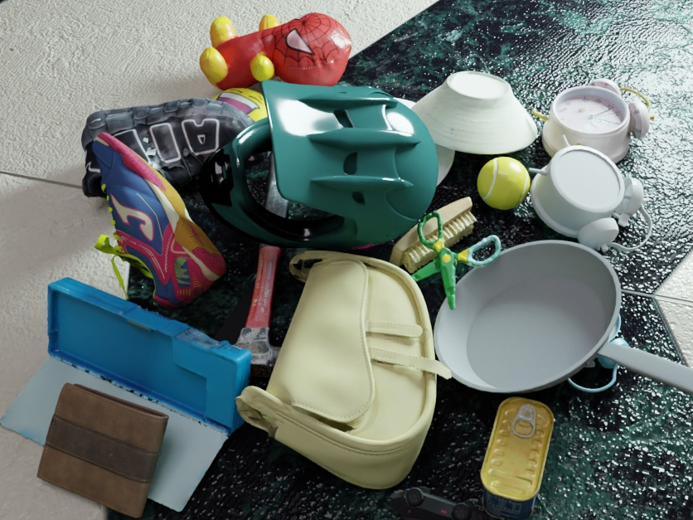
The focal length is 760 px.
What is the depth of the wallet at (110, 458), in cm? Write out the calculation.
Opposite edges: (47, 431), (156, 467)
True span ≈ 11.0 cm
Apparent span = √((156 - 47)² + (467 - 431)²) = 115 px
Depth = focal length × true span / apparent span = 760 × 11.0 / 115 = 72.7 cm
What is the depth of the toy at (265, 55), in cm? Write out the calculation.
Opposite edges: (200, 54), (351, 48)
True span ≈ 22.1 cm
Apparent span = √((351 - 200)² + (54 - 48)²) = 151 px
Depth = focal length × true span / apparent span = 760 × 22.1 / 151 = 111.2 cm
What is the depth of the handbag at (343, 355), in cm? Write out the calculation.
Opposite edges: (395, 265), (316, 464)
True span ≈ 21.4 cm
Apparent span = √((395 - 316)² + (464 - 265)²) = 214 px
Depth = focal length × true span / apparent span = 760 × 21.4 / 214 = 76.0 cm
